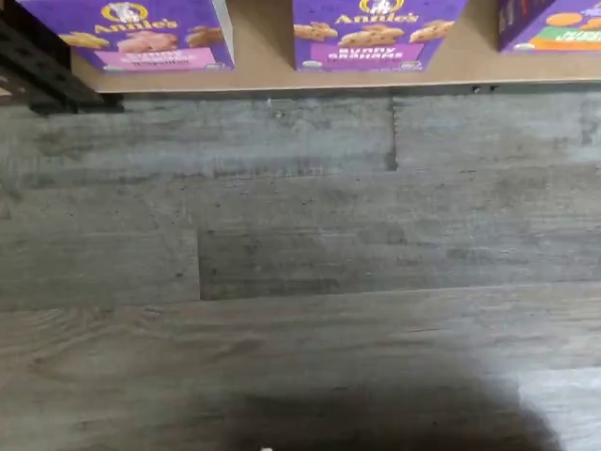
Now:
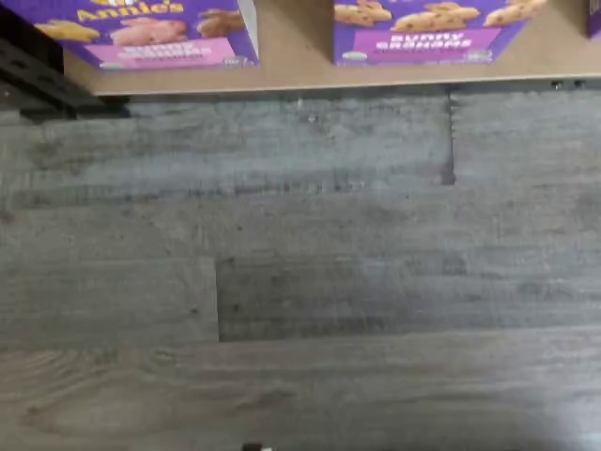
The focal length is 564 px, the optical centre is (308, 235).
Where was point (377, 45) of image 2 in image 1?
[329, 56]
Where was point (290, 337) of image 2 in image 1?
[260, 297]
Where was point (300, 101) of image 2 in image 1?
[269, 100]
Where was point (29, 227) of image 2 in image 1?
[36, 204]
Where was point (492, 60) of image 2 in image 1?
[422, 69]
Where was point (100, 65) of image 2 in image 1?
[104, 67]
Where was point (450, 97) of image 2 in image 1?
[392, 98]
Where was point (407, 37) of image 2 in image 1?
[351, 49]
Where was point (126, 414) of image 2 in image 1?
[120, 363]
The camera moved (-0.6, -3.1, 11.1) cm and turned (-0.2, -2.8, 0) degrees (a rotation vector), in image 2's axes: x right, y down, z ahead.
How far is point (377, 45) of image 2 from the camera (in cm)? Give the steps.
Same point in image 1: (329, 56)
Lens distortion: small
Corrected for the turn = (329, 56) rotated by (0.2, 2.8, 0) degrees = (357, 53)
Disparity in x = 357 - 377 = -20 px
Pixels from centre = 357 - 308 = 49 px
Depth = (focal length * move right - pixels from centre * move ahead) / disparity = (564 * (-0.6) - 49 * 11.1) / (-20) = (-338.4 - 543.9) / (-20) = -882.3 / (-20) = 44.1 cm
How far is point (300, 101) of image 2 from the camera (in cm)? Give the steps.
Same point in image 1: (269, 100)
Lens distortion: small
Corrected for the turn = (269, 100) rotated by (0.2, 2.8, 0) degrees = (297, 98)
Disparity in x = 297 - 300 = -3 px, too small to triangulate
Depth by eye: about 56.8 cm
